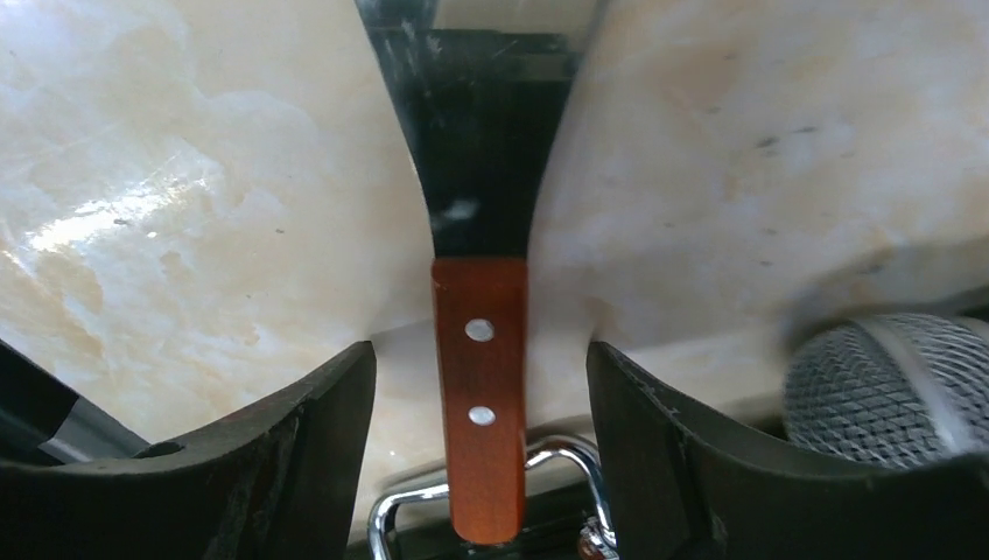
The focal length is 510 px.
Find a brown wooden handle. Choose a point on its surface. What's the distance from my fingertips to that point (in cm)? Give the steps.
Where the fingertips would meet: at (481, 353), depth ~ 14.9 cm
Brown wooden handle: at (478, 285), depth ~ 12.0 cm
Ahead = object depth - fingertip depth = 12.0 - 14.9 = -2.9 cm
Right of the fingertips ~ 0.0 cm
Down from the fingertips ~ -2.0 cm
Straight-line distance = sqrt(ahead**2 + right**2 + down**2) = sqrt((-2.9)**2 + 0.0**2 + (-2.0)**2) = 3.5 cm
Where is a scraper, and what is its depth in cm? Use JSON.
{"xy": [478, 57], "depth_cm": 9.8}
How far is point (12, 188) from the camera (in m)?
0.119
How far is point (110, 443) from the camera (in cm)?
20.3
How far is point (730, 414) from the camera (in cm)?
17.2
